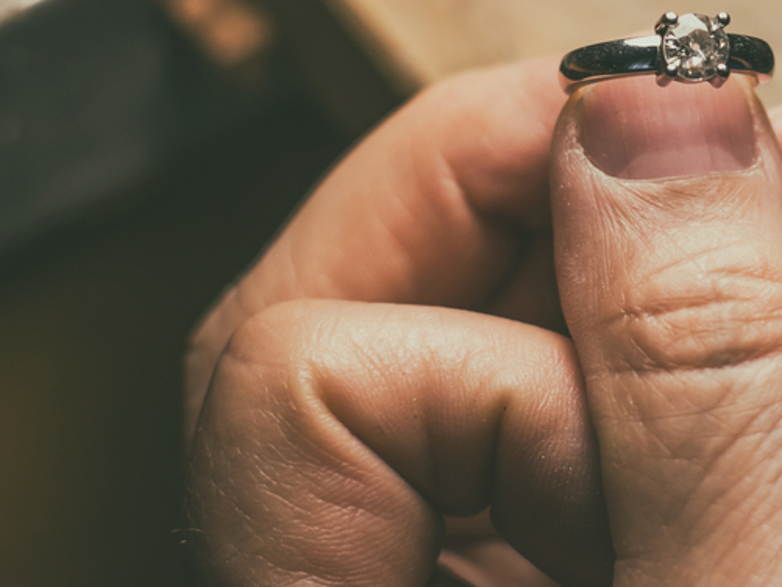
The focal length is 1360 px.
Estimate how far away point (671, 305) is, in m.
0.12
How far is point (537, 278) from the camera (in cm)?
16.3
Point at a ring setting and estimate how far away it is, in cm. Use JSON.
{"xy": [673, 53], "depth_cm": 12.2}
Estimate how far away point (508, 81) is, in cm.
15.2
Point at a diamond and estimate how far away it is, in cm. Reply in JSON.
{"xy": [693, 47], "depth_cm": 12.3}
